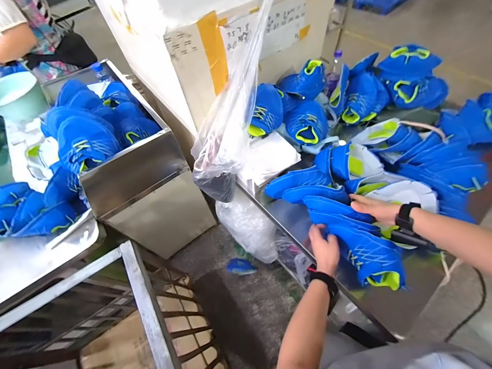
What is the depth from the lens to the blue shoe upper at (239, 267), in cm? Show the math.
Edges: (227, 263), (256, 270)
Real span parallel to the image plane ≈ 16.9 cm
Span in pixels = √((256 - 227)² + (270 - 263)²) = 30 px
Focal length ≈ 210 px
Distance = focal length · real span / span in pixels = 210 · 16.9 / 30 = 118.3 cm
